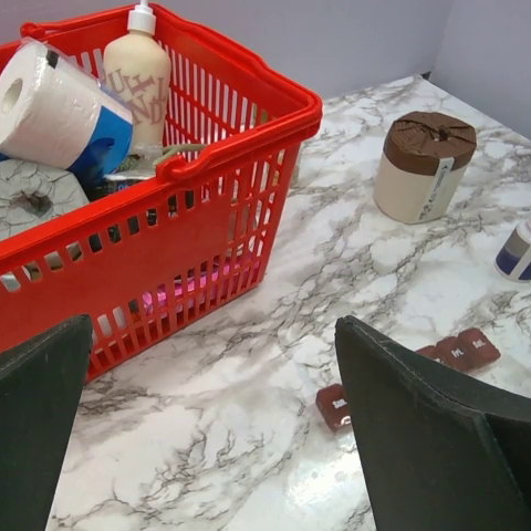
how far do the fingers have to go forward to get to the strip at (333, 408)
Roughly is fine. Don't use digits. eight centimetres
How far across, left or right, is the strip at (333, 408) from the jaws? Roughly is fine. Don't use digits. right by ten centimetres
